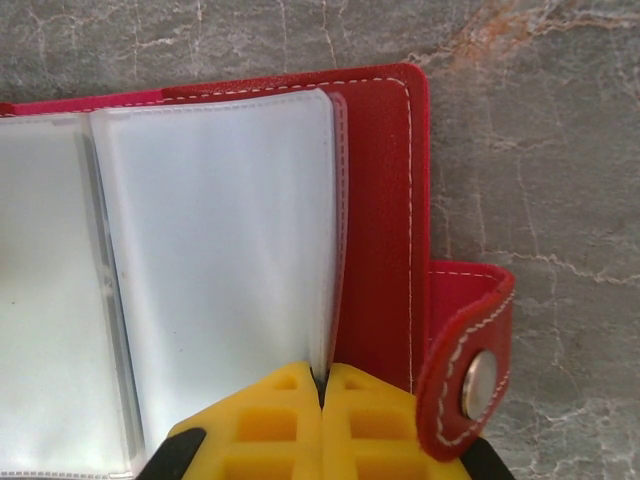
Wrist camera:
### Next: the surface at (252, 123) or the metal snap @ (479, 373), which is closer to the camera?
The metal snap @ (479, 373)

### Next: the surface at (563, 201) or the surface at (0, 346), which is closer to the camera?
The surface at (563, 201)

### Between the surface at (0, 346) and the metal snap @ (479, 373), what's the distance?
0.119 metres

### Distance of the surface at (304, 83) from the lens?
0.085 metres

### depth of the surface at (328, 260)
0.083 metres

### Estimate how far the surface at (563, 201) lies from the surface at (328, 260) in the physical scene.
0.051 metres

